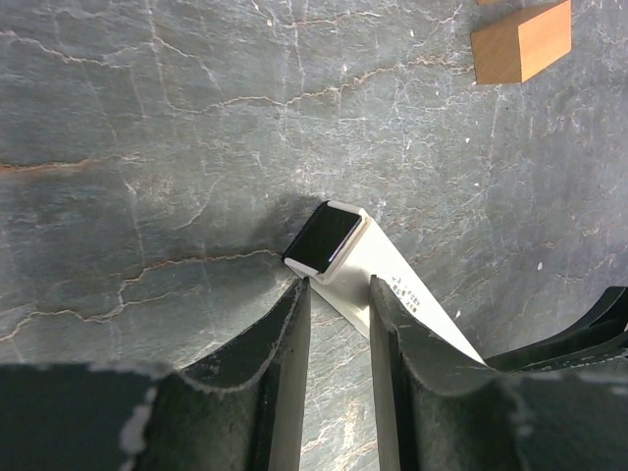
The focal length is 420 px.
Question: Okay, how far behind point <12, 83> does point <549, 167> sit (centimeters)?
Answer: Roughly 16.8 cm

